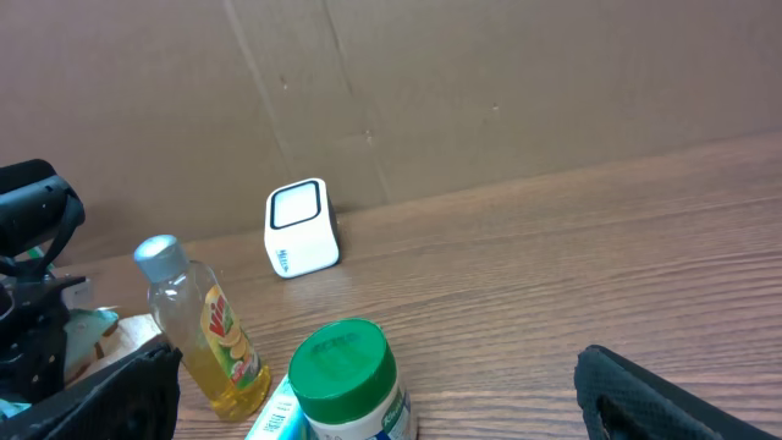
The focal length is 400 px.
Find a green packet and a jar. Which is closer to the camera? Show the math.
Green packet: at (281, 413), depth ≈ 26.6 cm
Jar: at (343, 373), depth ≈ 23.7 cm
Depths: 23.7 < 26.6
Closer to the camera: jar
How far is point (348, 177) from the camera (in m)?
0.656
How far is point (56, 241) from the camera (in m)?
0.340
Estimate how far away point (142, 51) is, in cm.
61.2
